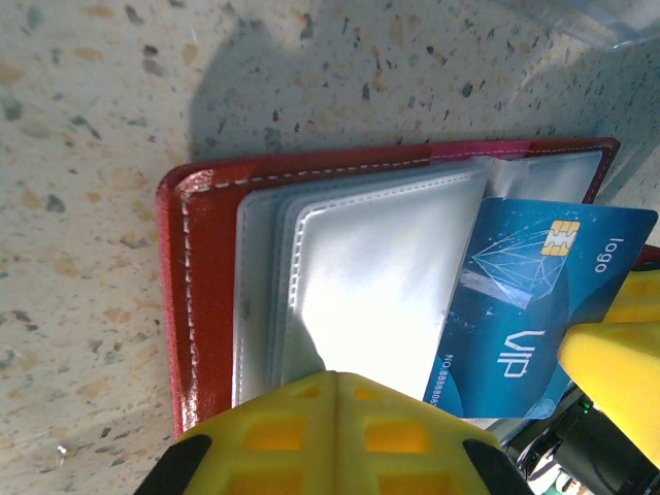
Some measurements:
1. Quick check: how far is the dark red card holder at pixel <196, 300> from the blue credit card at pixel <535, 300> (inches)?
approximately 4.0 in
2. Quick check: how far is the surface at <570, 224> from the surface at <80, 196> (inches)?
approximately 4.5 in
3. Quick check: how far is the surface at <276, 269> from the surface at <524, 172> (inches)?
approximately 3.2 in
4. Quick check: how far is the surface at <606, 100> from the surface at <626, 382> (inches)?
approximately 3.7 in
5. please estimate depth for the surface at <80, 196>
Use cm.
approximately 5.4 cm
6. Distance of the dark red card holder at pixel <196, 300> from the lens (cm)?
approximately 6.5 cm
